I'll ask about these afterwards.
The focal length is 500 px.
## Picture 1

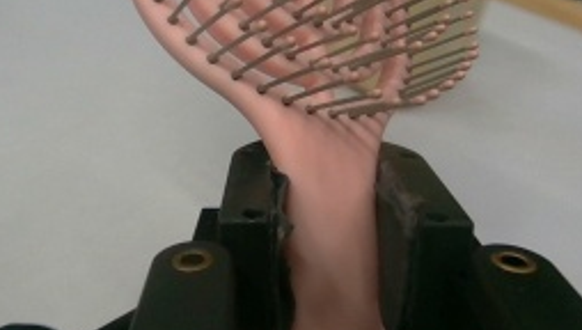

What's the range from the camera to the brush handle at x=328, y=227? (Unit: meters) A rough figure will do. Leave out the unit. 0.08
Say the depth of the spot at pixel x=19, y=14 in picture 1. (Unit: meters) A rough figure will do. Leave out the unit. 0.35
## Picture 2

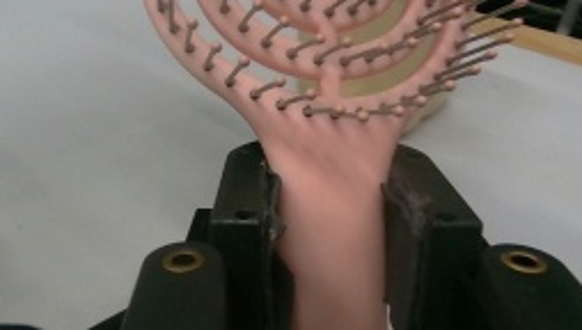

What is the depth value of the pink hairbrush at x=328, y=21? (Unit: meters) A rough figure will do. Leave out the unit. 0.07
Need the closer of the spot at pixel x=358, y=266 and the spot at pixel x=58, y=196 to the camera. spot at pixel x=358, y=266
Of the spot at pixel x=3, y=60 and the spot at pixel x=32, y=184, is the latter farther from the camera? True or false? false
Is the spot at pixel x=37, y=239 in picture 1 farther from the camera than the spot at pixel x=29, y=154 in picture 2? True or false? false
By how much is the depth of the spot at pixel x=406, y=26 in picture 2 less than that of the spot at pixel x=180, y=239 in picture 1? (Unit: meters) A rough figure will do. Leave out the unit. 0.15
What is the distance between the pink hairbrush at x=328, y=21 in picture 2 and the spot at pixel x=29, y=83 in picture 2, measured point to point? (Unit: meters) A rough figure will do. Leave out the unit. 0.32
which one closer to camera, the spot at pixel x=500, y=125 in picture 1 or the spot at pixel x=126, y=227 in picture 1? spot at pixel x=126, y=227 in picture 1
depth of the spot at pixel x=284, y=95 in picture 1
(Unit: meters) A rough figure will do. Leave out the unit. 0.08
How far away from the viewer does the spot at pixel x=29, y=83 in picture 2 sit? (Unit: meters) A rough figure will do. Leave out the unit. 0.33
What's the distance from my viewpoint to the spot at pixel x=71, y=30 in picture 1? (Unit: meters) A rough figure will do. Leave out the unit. 0.34
